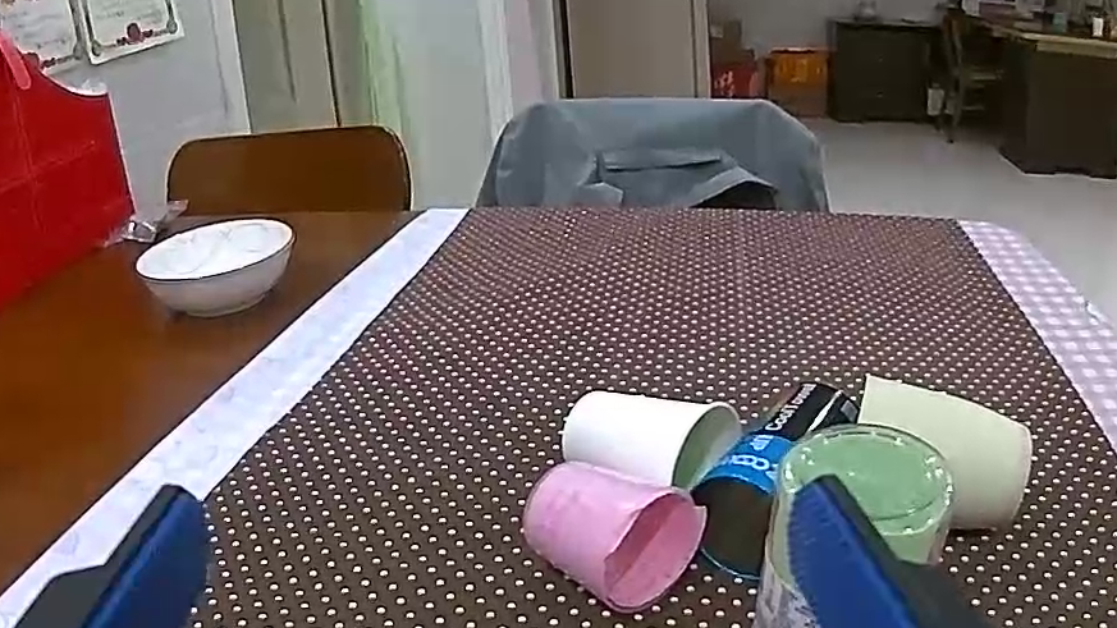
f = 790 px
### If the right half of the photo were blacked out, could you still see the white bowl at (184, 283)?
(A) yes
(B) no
(A)

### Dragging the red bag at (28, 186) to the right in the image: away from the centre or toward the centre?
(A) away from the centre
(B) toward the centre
(B)

